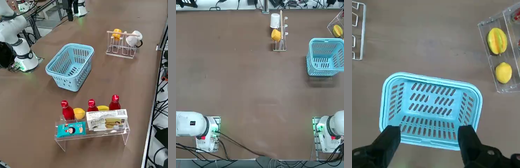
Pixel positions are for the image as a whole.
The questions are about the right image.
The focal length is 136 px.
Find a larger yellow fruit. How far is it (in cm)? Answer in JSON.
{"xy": [497, 41], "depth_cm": 52.3}
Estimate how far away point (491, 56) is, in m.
0.589
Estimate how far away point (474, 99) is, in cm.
45.2
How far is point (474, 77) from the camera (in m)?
0.602
